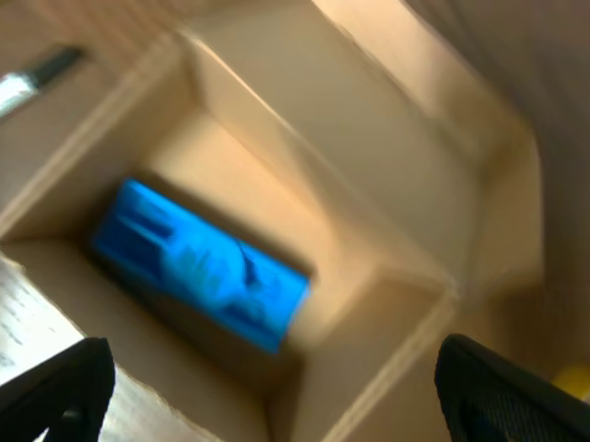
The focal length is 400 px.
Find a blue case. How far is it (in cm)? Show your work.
Location: (169, 251)
Opposite edges: (105, 217), (291, 321)
Size in pixels = sqrt((291 - 105)**2 + (321 - 217)**2) = 213 px
True size ~ 14.6 cm
Depth = focal length * true size / size in pixels = 400 * 14.6 / 213 = 27.4 cm
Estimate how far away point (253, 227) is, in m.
0.29
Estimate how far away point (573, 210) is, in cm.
31.9
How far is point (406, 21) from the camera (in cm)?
26.0
